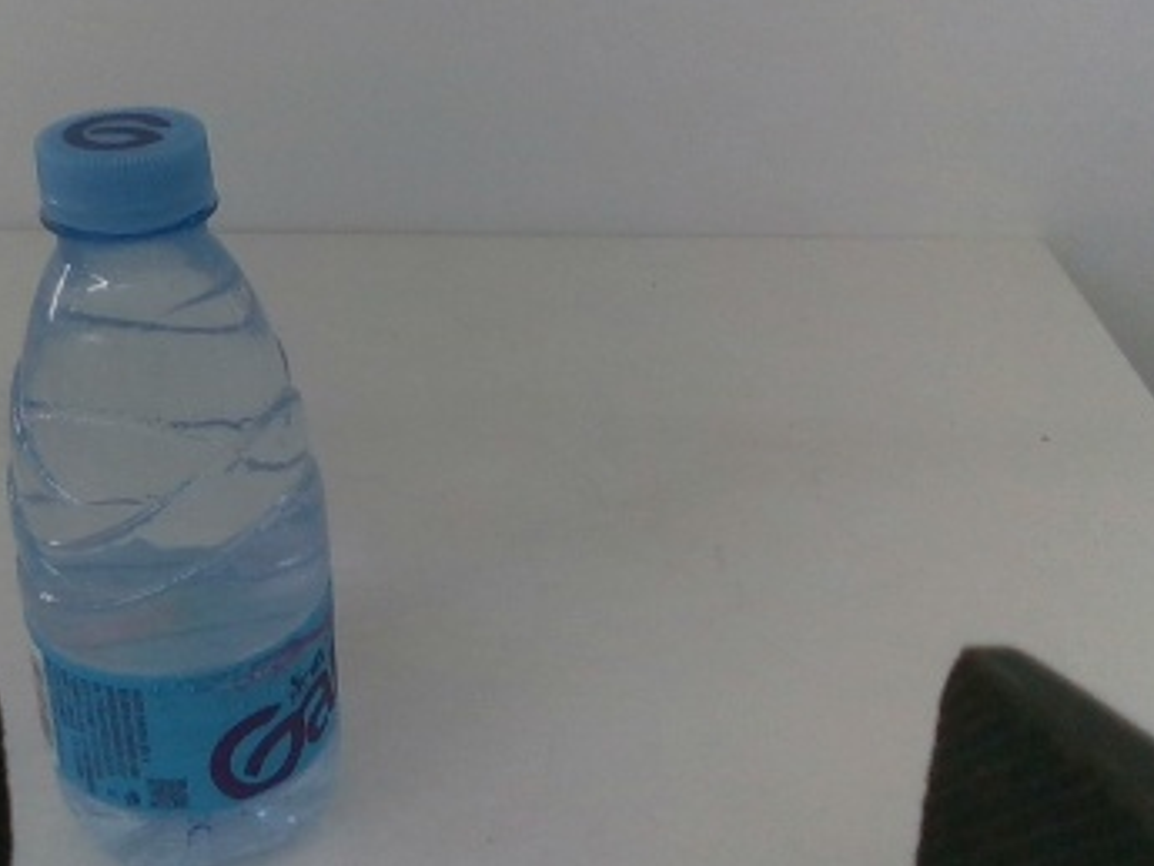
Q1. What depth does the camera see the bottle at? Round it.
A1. 11 inches

